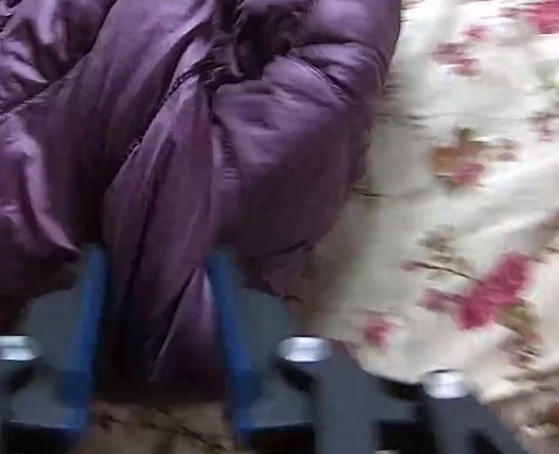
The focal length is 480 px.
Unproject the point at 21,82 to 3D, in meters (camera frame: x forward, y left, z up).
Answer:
(0.143, 0.087, 0.048)

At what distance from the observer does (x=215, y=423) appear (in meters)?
0.169

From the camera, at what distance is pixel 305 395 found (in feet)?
0.255

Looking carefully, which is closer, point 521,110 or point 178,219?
point 178,219

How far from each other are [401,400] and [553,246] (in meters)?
0.113

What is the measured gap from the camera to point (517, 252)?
0.162m

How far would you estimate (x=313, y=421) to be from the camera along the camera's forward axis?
2.79 inches

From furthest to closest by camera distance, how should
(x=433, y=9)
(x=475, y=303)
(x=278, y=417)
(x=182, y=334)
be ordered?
(x=433, y=9) → (x=475, y=303) → (x=182, y=334) → (x=278, y=417)

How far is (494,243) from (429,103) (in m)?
0.061

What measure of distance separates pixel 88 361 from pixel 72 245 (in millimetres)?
52

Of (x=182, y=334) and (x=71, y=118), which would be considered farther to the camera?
(x=71, y=118)

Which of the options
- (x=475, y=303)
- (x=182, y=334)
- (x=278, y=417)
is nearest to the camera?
(x=278, y=417)

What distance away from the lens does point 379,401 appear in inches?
3.00

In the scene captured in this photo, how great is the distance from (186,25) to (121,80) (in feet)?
0.074

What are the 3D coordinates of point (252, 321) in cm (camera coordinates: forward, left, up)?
(9.2, 0.5, -1.8)

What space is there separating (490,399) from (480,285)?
4.0cm

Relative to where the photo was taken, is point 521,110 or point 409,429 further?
point 521,110

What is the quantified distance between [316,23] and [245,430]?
0.364ft

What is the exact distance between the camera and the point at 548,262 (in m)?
0.159

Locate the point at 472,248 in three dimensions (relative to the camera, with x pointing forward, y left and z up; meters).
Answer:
(0.167, -0.070, -0.010)

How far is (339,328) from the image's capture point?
16.9 cm

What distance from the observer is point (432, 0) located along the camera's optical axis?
200mm

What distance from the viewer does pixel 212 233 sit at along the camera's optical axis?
0.114 metres
